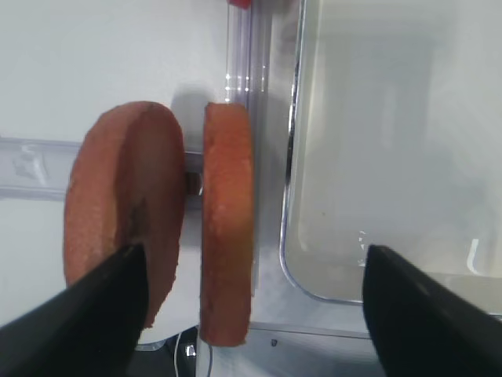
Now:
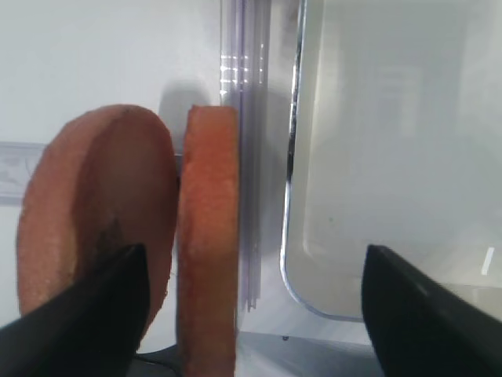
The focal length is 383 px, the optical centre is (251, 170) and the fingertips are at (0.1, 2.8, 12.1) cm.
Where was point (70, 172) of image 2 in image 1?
[112, 151]
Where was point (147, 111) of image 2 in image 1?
[165, 108]
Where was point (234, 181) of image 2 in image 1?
[251, 161]
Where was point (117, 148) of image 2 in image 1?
[145, 137]
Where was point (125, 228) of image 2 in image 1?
[150, 207]
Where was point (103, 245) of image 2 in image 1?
[135, 219]
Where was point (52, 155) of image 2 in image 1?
[95, 138]
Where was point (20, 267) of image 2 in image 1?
[66, 232]
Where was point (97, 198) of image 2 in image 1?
[131, 177]
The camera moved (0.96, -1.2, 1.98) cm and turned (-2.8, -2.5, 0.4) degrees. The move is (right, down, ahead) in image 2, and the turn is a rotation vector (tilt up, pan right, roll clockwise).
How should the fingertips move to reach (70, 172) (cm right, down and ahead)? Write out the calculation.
Same point in image 1: (112, 151)
Lens distortion: small
Without the rotation = (112, 151) rotated by (2.8, 2.5, -0.4) degrees = (130, 133)
Disparity in x = 130 - 70 = 60 px
Pixels from centre = 130 - 251 = -121 px
Depth = (focal length × move right - pixels from centre × move ahead) / disparity = (383 × 0.96 - (-121) × 1.98) / 60 = (367.68 - (-239.58)) / 60 = 607.26 / 60 = 10.1 cm
Right of the camera = (x - centre x) × depth / focal length = (70 - 251) × 10.1 / 383 = -4.8 cm
Down from the camera = (y - centre y) × depth / focal length = (172 - 170) × 10.1 / 383 = 0.1 cm
Offset = (right, down, depth) - fingertips = (-4.8, 0.1, 10.1) - (0.1, 2.8, 12.1) = (-4.9, -2.7, -2.0) cm
Would closing now pinch that exact spot? no
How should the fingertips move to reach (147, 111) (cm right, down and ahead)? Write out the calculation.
Same point in image 1: (165, 108)
Lens distortion: small
Without the rotation = (165, 108) rotated by (2.8, 2.5, -0.4) degrees = (181, 90)
Disparity in x = 181 - 147 = 34 px
Pixels from centre = 181 - 251 = -70 px
Depth = (focal length × move right - pixels from centre × move ahead) / disparity = (383 × 0.96 - (-70) × 1.98) / 34 = (367.68 - (-138.6)) / 34 = 506.28 / 34 = 14.9 cm
Right of the camera = (x - centre x) × depth / focal length = (147 - 251) × 14.9 / 383 = -4.0 cm
Down from the camera = (y - centre y) × depth / focal length = (111 - 170) × 14.9 / 383 = -2.3 cm
Offset = (right, down, depth) - fingertips = (-4.0, -2.3, 14.9) - (0.1, 2.8, 12.1) = (-4.1, -5.1, 2.8) cm
Would closing now pinch that exact spot? no
